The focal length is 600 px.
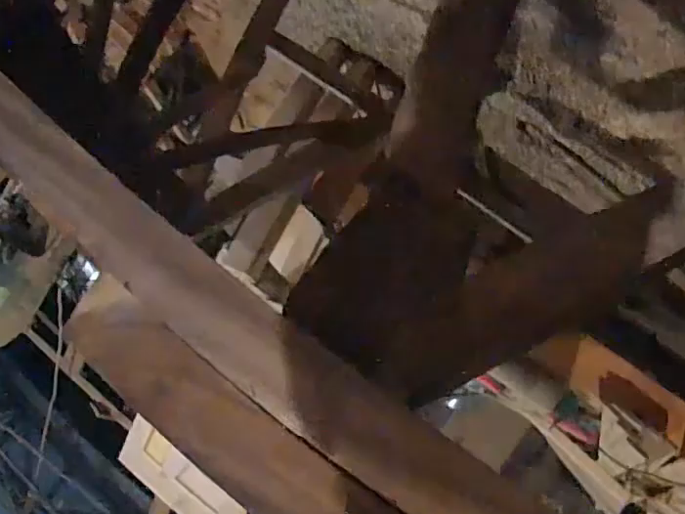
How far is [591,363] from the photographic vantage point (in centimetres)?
148.0

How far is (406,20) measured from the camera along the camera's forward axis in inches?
61.06

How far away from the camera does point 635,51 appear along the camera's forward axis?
3.278 feet

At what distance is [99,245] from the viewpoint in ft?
0.884

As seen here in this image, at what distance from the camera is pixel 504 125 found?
1610mm

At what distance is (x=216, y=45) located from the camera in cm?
298.7
